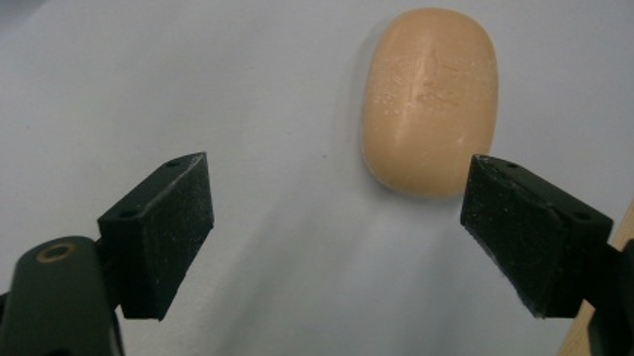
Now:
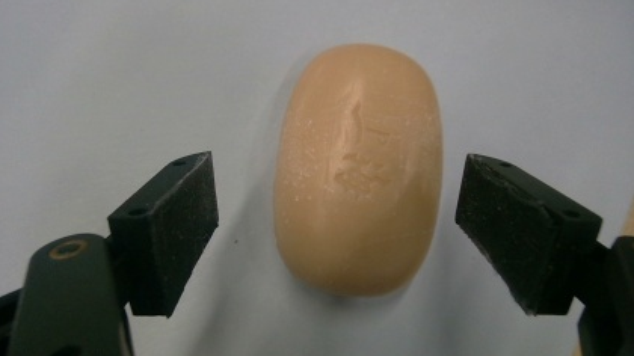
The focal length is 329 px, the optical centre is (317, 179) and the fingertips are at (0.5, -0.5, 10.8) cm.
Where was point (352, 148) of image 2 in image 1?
[430, 78]
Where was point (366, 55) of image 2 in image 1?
[440, 14]
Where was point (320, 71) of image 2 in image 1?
[404, 24]
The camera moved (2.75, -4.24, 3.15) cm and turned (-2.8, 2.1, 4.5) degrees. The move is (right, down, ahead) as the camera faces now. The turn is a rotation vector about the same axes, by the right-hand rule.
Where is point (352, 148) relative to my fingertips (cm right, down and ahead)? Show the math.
In image 1: (430, 78)
Lens distortion: small
Corrected for the turn = (430, 78) rotated by (2.8, -2.1, -4.5) degrees = (410, 53)
Disparity in y = 53 - 148 = -95 px
Pixels from centre = 53 - 179 = -126 px
Depth = (focal length * move down - pixels from centre * move ahead) / disparity = (329 * (-4.24) - (-126) * 3.15) / (-95) = (-1394.96 - (-396.9)) / (-95) = -998.06 / (-95) = 10.5 cm
Right of the camera = (x - centre x) * depth / focal length = (352 - 317) * 10.5 / 329 = 1.1 cm
Down from the camera = (y - centre y) * depth / focal length = (148 - 179) * 10.5 / 329 = -1.0 cm
From the fingertips = (right, down, depth) - fingertips = (1.1, -1.0, 10.5) - (0.5, -0.5, 10.8) = (0.6, -0.5, -0.3) cm
Would closing now pinch that exact spot? yes
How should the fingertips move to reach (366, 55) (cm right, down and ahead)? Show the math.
In image 1: (440, 14)
Lens distortion: small
Corrected for the turn = (440, 14) rotated by (2.8, -2.1, -4.5) degrees = (415, -13)
Disparity in y = -13 - 55 = -68 px
Pixels from centre = -13 - 179 = -192 px
Depth = (focal length * move down - pixels from centre * move ahead) / disparity = (329 * (-4.24) - (-192) * 3.15) / (-68) = (-1394.96 - (-604.8)) / (-68) = -790.16 / (-68) = 11.6 cm
Right of the camera = (x - centre x) * depth / focal length = (366 - 317) * 11.6 / 329 = 1.7 cm
Down from the camera = (y - centre y) * depth / focal length = (55 - 179) * 11.6 / 329 = -4.4 cm
From the fingertips = (right, down, depth) - fingertips = (1.7, -4.4, 11.6) - (0.5, -0.5, 10.8) = (1.2, -3.9, 0.8) cm
Would closing now pinch that exact spot? no
